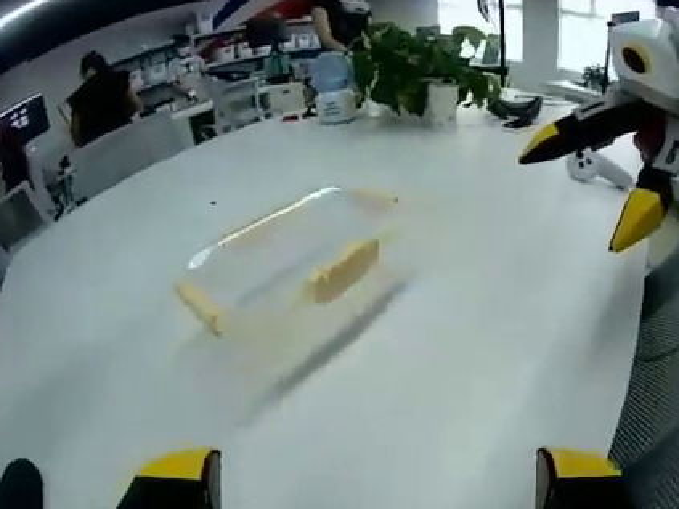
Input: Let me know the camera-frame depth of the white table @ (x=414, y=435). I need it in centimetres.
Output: 18.3cm
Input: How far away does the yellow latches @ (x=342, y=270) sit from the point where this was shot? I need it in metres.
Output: 0.225m
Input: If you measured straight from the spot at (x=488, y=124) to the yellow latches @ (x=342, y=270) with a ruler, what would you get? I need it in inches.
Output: 31.3in
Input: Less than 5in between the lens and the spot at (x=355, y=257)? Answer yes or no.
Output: no
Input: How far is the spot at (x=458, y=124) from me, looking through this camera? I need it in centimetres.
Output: 80.8cm
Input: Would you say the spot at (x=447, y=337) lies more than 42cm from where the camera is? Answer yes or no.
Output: no
